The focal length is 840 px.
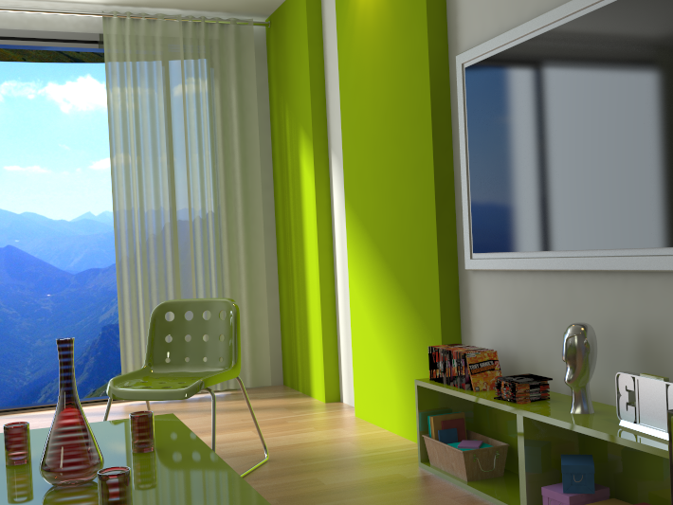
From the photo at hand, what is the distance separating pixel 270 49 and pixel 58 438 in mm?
4233

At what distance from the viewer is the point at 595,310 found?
2.90 metres

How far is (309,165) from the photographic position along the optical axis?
5.34 meters

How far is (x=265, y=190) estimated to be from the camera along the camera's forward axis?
608cm

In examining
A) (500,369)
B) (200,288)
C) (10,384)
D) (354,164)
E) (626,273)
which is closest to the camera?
(626,273)

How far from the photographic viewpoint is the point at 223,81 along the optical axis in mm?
5847

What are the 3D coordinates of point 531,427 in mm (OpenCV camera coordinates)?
(666, 600, 2852)

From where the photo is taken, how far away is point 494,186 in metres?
3.43

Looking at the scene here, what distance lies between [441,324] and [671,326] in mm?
1330

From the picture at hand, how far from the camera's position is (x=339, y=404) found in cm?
520

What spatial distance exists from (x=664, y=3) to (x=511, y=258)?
3.83 feet

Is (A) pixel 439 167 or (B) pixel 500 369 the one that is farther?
(A) pixel 439 167

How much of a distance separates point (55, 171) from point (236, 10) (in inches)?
254

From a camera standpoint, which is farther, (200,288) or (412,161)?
(200,288)

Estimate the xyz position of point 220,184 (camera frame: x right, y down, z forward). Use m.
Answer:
(-0.80, -0.47, 5.84)

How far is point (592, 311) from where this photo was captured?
2.92m

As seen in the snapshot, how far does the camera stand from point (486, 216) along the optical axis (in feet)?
11.5

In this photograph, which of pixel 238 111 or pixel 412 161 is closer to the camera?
pixel 412 161

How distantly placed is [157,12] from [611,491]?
4.42m

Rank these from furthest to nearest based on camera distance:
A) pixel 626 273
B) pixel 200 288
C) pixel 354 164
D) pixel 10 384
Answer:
1. pixel 10 384
2. pixel 200 288
3. pixel 354 164
4. pixel 626 273

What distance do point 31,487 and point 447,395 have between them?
6.23 ft

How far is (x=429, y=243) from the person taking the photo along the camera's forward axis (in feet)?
12.6

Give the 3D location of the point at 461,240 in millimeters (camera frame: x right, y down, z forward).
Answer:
(560, -55, 3765)
